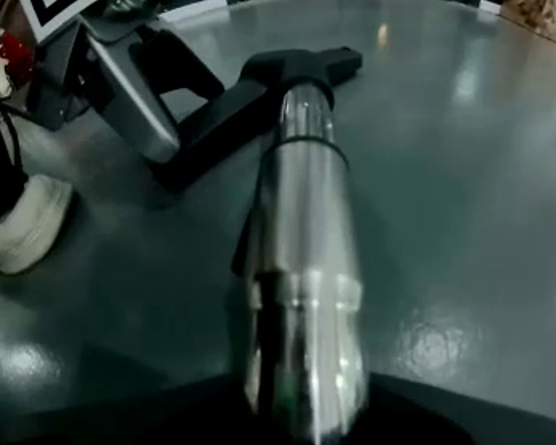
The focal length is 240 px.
[INFO] shallower of the point at (468,282) and the point at (486,392): point at (486,392)
[INFO] depth to the point at (410,263) (meters): 0.144
[INFO] depth of the point at (478,359) (meters): 0.101
[INFO] greater camera distance (the point at (468,360), the point at (495,252)): point at (495,252)
[INFO] true distance the point at (468,360) to the point at (455,229) (meters): 0.094
